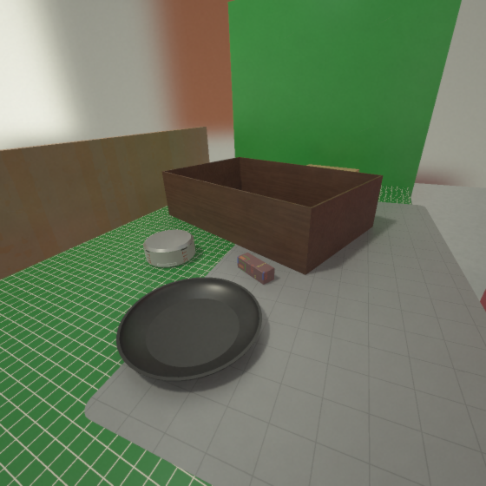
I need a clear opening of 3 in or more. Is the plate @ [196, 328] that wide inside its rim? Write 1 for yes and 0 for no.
1
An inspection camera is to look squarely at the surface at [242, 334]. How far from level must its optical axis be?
65°
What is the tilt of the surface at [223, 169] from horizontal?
90°
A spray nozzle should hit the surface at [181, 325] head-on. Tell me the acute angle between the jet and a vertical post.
0°
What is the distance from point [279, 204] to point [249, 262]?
4 in
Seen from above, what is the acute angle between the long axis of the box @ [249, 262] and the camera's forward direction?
37°
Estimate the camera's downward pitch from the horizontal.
27°
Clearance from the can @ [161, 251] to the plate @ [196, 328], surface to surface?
3 in
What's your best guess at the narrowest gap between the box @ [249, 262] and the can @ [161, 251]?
3 in
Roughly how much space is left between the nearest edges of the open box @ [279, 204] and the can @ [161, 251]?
3 in
